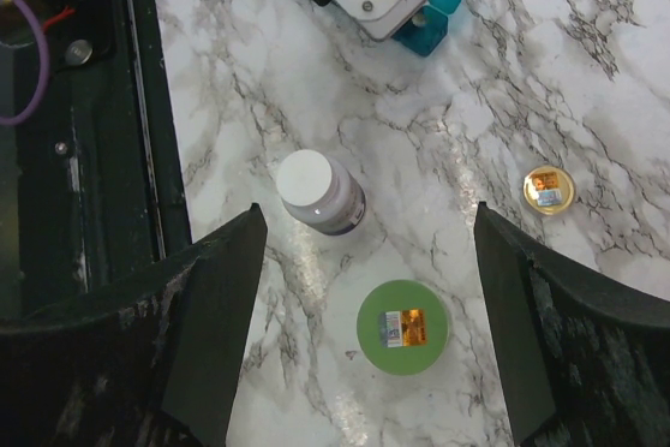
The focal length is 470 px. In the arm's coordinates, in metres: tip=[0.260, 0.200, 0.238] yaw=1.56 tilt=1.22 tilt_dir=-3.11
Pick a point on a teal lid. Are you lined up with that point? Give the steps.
Teal lid: at (401, 317)
Where the gripper would land, going straight down: (419, 285)
Gap right in the image ≈ -0.003 m
Gap up in the image ≈ -0.026 m
Image right, in the arm's axes = (cos(yaw), sin(yaw)) = (cos(1.56), sin(1.56)) = (0.011, 1.000)
Image up, in the arm's axes = (-sin(yaw), cos(yaw)) = (-1.000, 0.011)
Move = gap right · image right + gap up · image up = -0.003 · (0.011, 1.000) + (-0.026) · (-1.000, 0.011) = (0.026, -0.003) m
Goal = tip + move = (0.260, 0.200) + (0.026, -0.003) = (0.286, 0.197) m
Distance to move = √(0.026² + (-0.003)²) = 0.026 m
Lined up (within 0.02 m)? 0.026 ≥ 0.02, so no
